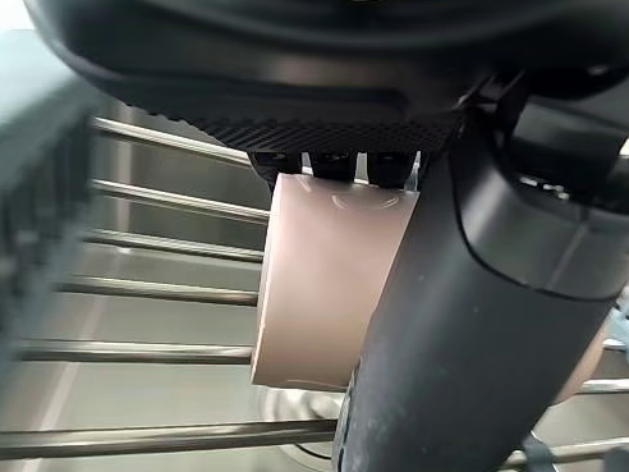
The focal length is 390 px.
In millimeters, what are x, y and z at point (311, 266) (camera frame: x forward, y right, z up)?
(119, -1, -9)

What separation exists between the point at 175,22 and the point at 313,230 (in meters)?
0.08

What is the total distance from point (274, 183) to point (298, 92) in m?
0.08

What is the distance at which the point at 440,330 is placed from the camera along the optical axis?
62 mm

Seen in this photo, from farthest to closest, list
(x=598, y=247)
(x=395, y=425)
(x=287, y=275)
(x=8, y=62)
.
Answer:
(x=8, y=62) > (x=287, y=275) > (x=395, y=425) > (x=598, y=247)

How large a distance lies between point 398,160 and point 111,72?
84mm

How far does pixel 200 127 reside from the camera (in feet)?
0.27

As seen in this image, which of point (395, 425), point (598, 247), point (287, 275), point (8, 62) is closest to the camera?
point (598, 247)

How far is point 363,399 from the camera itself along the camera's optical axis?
83mm

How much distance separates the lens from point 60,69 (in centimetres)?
16.3

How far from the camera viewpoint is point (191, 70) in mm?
51

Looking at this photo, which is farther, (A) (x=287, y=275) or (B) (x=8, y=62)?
(B) (x=8, y=62)

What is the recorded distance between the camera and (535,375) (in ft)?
0.19

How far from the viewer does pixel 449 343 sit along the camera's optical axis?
0.201 ft

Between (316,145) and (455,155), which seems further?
(316,145)

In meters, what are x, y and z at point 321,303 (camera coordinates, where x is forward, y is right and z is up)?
(0.117, 0.002, -0.020)

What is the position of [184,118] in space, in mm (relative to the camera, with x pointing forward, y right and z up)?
(64, -20, 19)

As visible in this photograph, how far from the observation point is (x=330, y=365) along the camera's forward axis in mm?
120

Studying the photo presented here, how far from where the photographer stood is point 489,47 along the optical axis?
0.144 feet

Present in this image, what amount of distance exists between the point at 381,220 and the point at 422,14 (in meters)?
0.09
